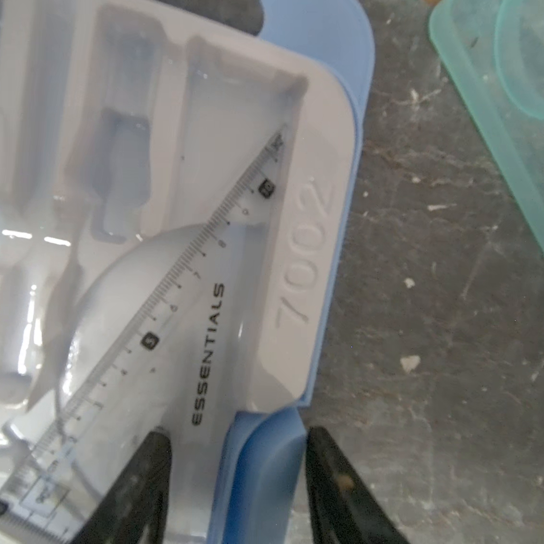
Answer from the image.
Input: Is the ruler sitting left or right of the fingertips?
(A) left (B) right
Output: A
